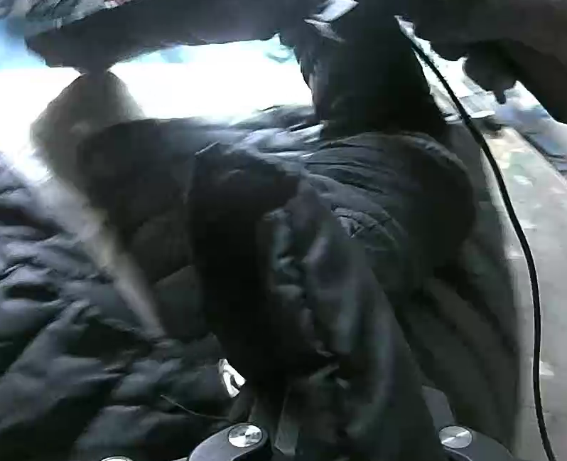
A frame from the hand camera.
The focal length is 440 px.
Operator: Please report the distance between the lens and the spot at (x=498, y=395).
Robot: 22.3 cm
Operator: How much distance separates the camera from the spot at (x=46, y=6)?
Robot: 140.3 cm
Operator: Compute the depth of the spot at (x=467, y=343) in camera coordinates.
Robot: 23.2 cm
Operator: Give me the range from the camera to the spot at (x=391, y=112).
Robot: 30.8 cm
